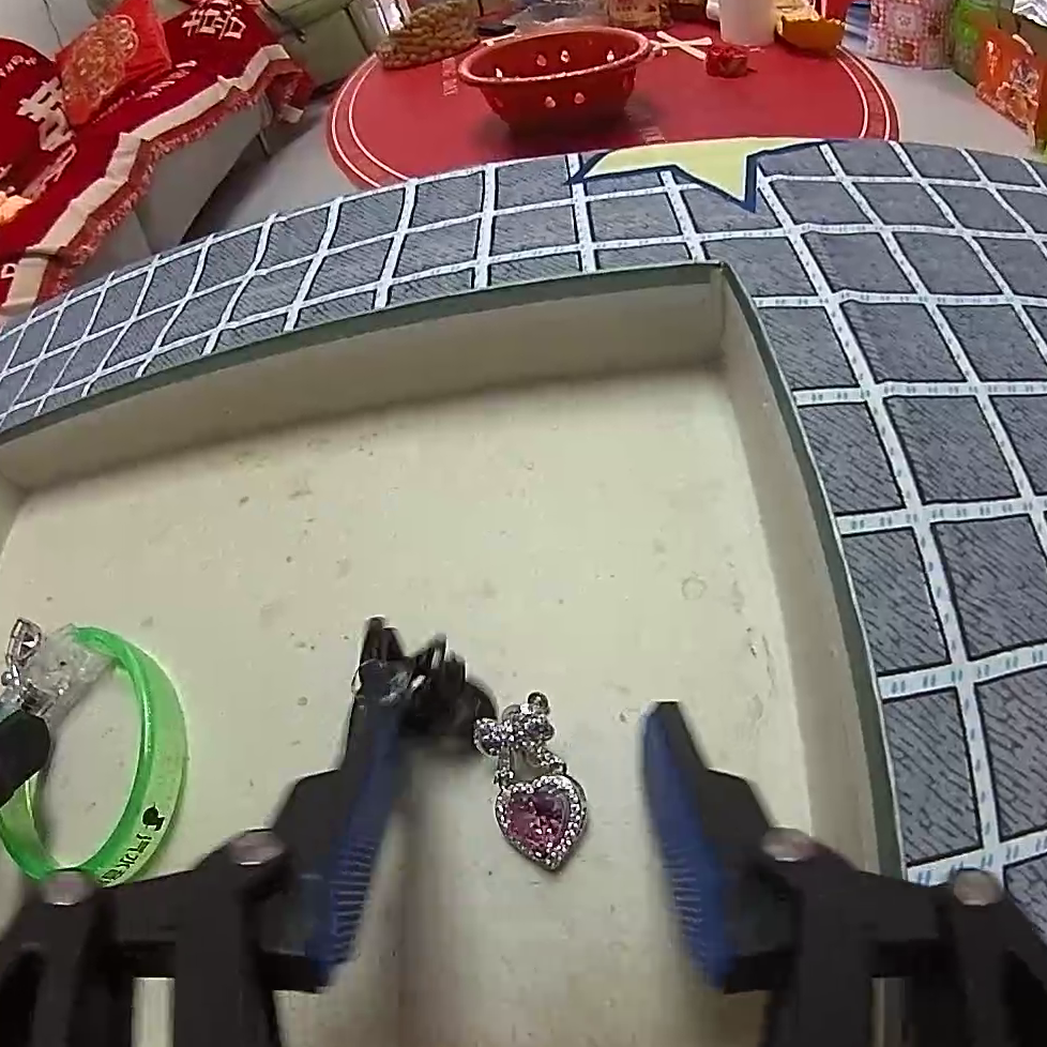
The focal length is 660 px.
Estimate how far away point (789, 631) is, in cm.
13.7
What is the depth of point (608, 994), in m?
0.108
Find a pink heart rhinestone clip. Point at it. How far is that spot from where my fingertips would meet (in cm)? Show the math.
Where the fingertips would meet: at (522, 738), depth ≈ 12.9 cm
Pink heart rhinestone clip: at (537, 804), depth ≈ 12.3 cm
Ahead = object depth - fingertip depth = 12.3 - 12.9 = -0.6 cm
Right of the fingertips ≈ 0.3 cm
Down from the fingertips ≈ 1.2 cm
Distance = √(ahead² + right² + down²) = √((-0.6)² + 0.3² + 1.2²) = 1.4 cm
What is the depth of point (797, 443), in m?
0.125
